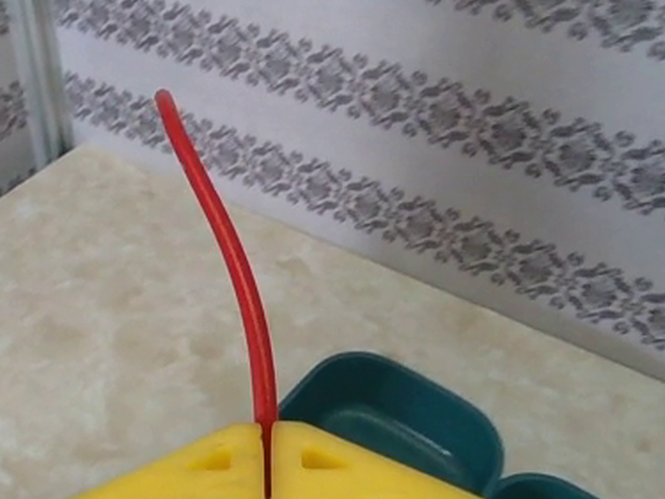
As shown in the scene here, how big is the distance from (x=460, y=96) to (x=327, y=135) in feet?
0.503

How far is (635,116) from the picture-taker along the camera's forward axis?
0.579 m

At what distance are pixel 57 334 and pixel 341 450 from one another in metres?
0.651

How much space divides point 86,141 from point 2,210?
0.163 meters

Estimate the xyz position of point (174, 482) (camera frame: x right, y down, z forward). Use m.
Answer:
(-0.017, 0.025, 0.074)

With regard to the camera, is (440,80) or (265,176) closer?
(440,80)

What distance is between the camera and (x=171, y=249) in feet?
2.551

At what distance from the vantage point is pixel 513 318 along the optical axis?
750 millimetres

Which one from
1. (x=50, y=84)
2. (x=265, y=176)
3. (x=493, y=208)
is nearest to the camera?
(x=493, y=208)

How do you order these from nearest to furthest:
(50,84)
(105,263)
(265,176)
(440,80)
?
(440,80), (105,263), (265,176), (50,84)

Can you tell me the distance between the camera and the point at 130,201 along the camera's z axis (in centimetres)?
83.6

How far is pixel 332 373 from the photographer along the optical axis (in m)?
0.604

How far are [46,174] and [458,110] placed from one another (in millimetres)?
528

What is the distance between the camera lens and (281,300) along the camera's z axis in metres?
0.736

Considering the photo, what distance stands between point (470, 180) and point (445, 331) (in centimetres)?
15.6

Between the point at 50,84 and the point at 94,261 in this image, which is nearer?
the point at 94,261

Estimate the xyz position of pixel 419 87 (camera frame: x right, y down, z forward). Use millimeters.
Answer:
(80, -150, 650)

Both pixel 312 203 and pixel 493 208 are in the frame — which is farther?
pixel 312 203

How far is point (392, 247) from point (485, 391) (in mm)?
180

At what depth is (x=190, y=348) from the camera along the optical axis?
67.7 cm

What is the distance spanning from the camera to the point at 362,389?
2.046ft

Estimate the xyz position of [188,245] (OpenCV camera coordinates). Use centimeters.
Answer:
(-16.4, -0.4, 78.5)

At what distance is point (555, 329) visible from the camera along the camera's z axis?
2.400 feet
